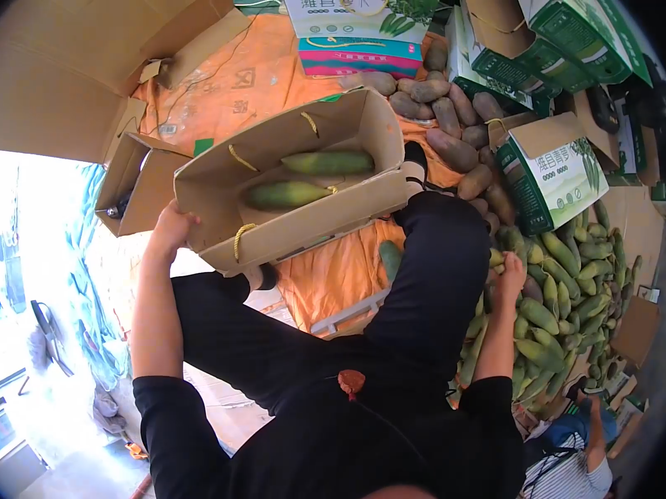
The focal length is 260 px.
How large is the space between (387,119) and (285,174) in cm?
28.8

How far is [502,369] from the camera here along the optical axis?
1.156 ft

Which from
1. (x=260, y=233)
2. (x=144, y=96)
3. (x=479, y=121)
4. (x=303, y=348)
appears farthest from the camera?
(x=144, y=96)

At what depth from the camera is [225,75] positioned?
676 mm

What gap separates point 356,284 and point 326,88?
0.606 meters

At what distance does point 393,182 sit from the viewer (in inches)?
14.42

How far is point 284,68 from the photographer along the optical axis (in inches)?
25.81

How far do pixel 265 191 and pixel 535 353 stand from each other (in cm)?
89.0

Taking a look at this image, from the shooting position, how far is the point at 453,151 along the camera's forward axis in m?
0.601

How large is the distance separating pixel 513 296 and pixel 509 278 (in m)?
0.044

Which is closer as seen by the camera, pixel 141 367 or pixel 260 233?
pixel 141 367

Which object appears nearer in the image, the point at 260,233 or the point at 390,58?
the point at 260,233

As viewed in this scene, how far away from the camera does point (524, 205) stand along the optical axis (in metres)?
0.536

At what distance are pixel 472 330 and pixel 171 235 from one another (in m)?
0.778

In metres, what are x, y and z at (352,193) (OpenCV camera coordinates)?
(0.029, -0.081, 0.363)

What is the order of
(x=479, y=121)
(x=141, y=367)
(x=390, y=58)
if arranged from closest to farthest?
(x=141, y=367), (x=390, y=58), (x=479, y=121)

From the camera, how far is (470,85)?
0.554 m

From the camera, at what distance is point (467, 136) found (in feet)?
2.076

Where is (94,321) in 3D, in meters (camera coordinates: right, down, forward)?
(-1.198, 0.377, 0.826)

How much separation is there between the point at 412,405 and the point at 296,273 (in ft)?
1.589

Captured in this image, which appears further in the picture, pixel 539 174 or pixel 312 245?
pixel 312 245

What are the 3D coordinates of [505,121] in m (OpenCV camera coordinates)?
(0.515, -0.369, 0.550)

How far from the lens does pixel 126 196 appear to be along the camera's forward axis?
1.848ft
